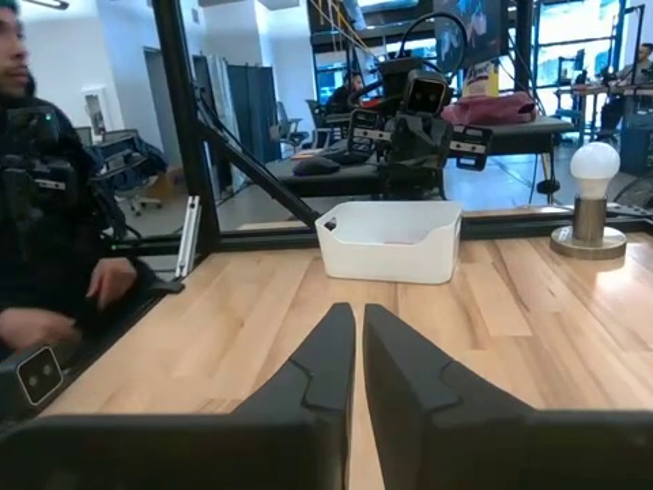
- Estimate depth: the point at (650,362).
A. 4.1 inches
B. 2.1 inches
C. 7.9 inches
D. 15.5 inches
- D
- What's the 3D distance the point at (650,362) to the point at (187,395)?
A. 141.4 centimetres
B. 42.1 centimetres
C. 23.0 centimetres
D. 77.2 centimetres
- B
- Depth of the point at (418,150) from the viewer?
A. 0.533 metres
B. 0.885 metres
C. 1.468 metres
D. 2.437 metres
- A
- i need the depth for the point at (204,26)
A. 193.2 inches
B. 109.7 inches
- A
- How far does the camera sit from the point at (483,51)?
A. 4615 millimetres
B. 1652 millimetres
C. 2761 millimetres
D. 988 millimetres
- D
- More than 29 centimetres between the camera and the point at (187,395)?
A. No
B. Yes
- B
